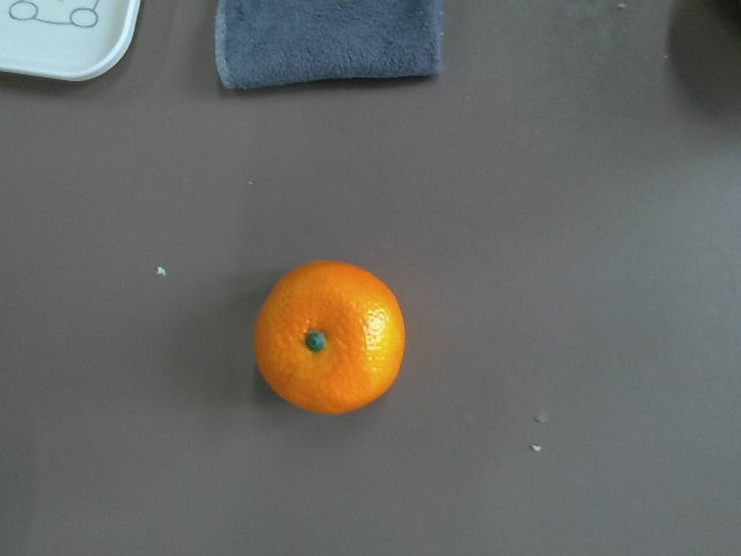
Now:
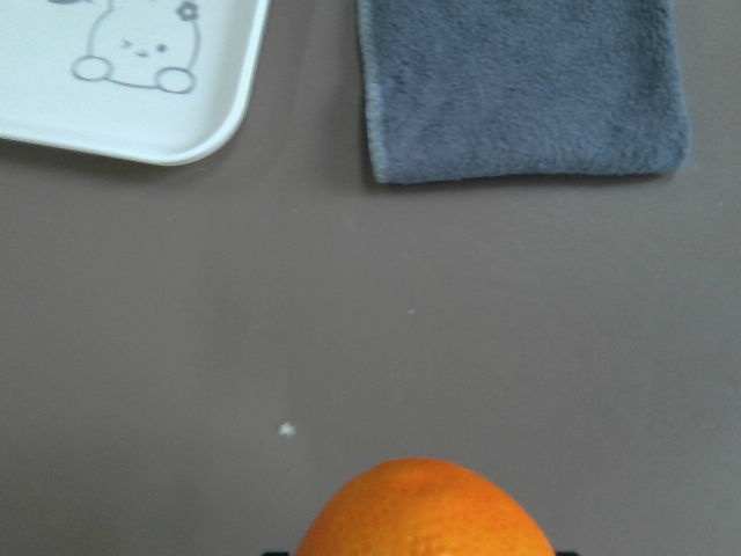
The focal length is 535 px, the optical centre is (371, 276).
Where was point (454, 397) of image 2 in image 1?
[278, 241]
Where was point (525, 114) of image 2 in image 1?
[325, 33]
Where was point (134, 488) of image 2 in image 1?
[58, 312]
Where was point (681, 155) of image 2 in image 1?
[433, 61]
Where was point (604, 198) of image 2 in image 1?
[387, 96]
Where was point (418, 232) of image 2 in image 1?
[256, 124]
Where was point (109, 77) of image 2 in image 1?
[36, 16]
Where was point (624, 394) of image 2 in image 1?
[395, 234]
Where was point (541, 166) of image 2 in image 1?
[337, 71]
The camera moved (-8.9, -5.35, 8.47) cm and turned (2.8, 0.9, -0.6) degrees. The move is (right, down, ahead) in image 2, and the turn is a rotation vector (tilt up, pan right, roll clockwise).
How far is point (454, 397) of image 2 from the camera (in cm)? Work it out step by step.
In image 1: (278, 241)
Lens distortion: small
Corrected for the turn = (278, 241) rotated by (-2.8, -0.9, 0.6) degrees = (270, 266)
Disparity in x = 270 − 454 = -184 px
Pixels from centre = 270 − 371 = -101 px
Depth = (focal length × move right − pixels from centre × move ahead) ÷ disparity = (535 × (-8.9) − (-101) × 8.47) ÷ (-184) = (-4761.5 − (-855.47)) ÷ (-184) = -3906.03 ÷ (-184) = 21.2 cm
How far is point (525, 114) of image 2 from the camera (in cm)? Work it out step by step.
In image 1: (325, 33)
Lens distortion: small
Corrected for the turn = (325, 33) rotated by (-2.8, -0.9, 0.6) degrees = (320, 63)
Disparity in x = 320 − 525 = -205 px
Pixels from centre = 320 − 371 = -51 px
Depth = (focal length × move right − pixels from centre × move ahead) ÷ disparity = (535 × (-8.9) − (-51) × 8.47) ÷ (-205) = (-4761.5 − (-431.97)) ÷ (-205) = -4329.53 ÷ (-205) = 21.1 cm
